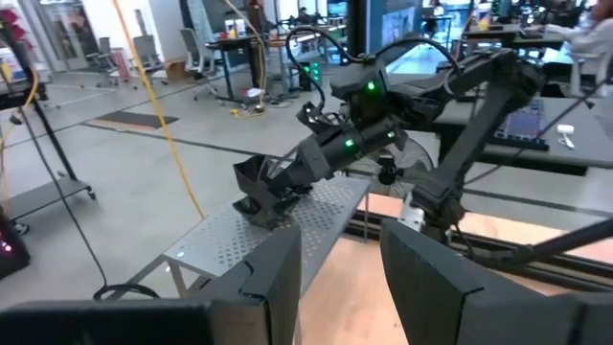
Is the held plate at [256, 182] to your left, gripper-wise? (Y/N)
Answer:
Y.
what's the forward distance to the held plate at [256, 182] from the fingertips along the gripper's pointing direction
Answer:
Approx. 34.9 centimetres.
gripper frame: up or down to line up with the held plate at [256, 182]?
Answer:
Down.
